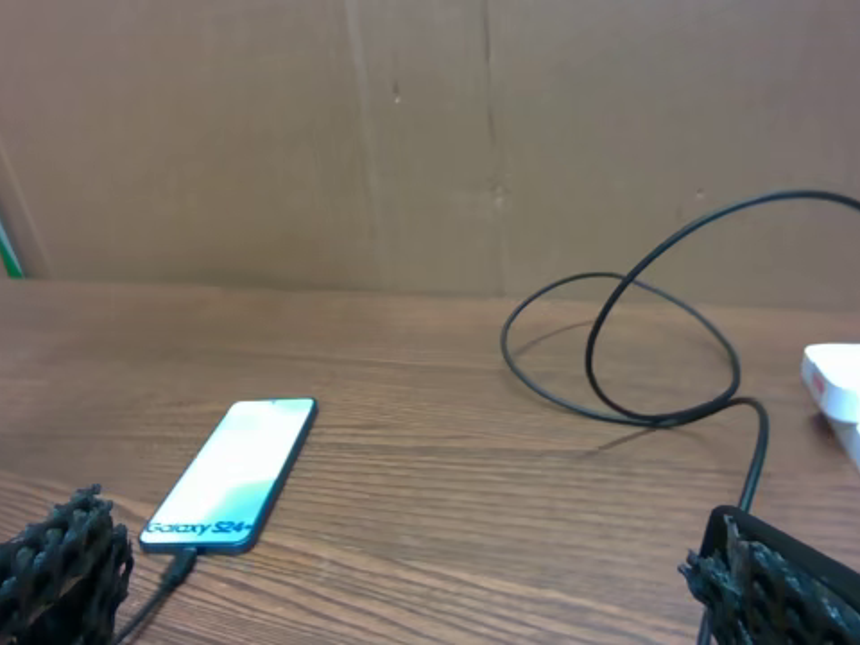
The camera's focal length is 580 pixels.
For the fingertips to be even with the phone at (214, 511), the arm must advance 21.3 cm.
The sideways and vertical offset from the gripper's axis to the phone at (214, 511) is 13.4 cm to the left and 19.3 cm down.
